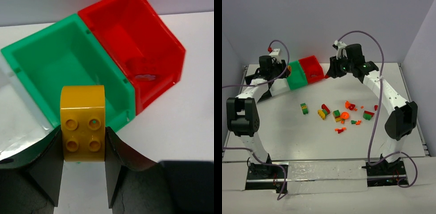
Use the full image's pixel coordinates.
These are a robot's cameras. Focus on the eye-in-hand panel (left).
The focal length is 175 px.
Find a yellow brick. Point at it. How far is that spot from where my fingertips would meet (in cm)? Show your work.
Where the fingertips would meet: pixel (84, 128), depth ~ 14.9 cm
Yellow brick: pixel (82, 119), depth ~ 12.3 cm
Forward = object depth - fingertip depth = 12.3 - 14.9 = -2.6 cm
Right of the fingertips ~ -0.1 cm
Down from the fingertips ~ -1.0 cm
Straight-line distance = sqrt(forward**2 + right**2 + down**2) = sqrt((-2.6)**2 + (-0.1)**2 + (-1.0)**2) = 2.8 cm
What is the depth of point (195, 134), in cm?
34.2
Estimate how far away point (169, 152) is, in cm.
32.3
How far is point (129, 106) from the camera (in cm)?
26.5
